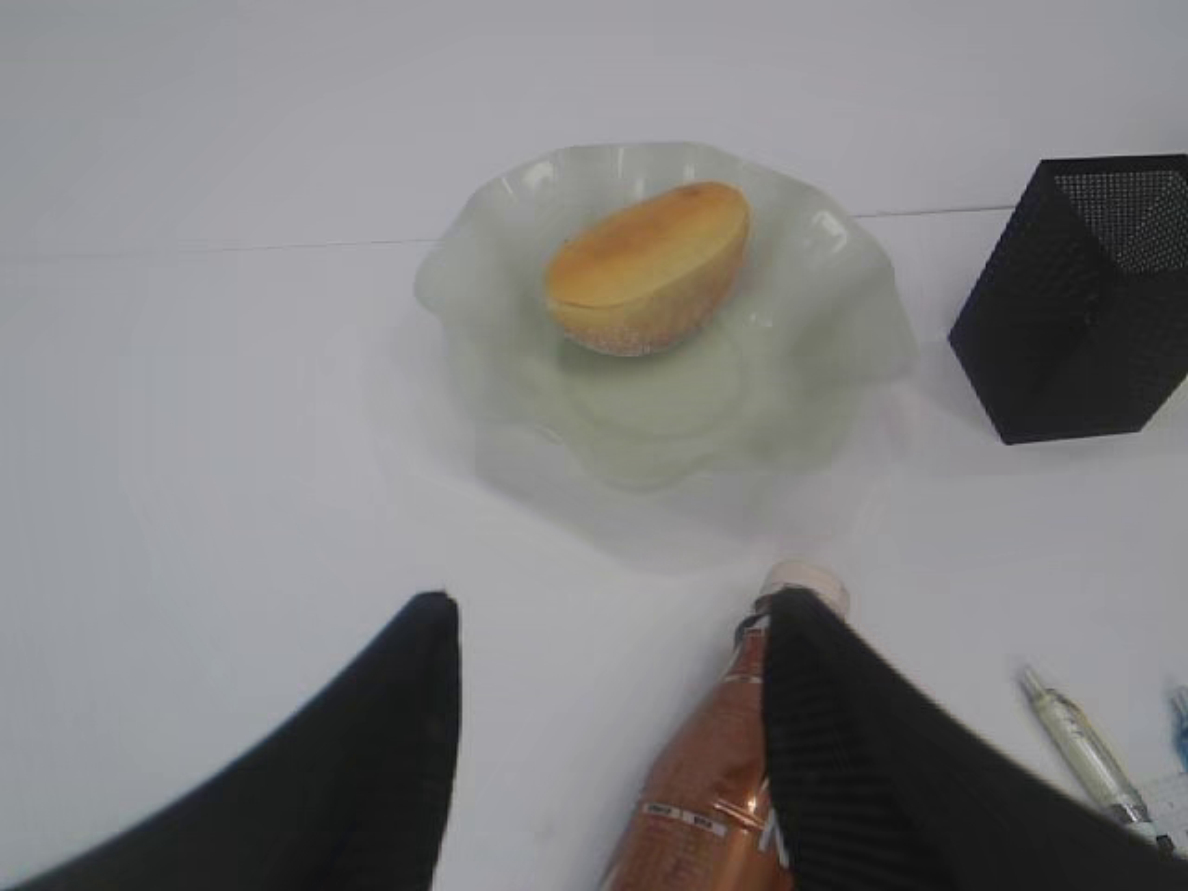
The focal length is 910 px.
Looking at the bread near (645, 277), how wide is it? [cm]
6.4 centimeters

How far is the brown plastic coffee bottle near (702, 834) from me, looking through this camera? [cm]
26.0 centimeters

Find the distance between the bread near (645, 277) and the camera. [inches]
15.8 inches

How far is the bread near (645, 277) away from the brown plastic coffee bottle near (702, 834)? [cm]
22.9 centimeters

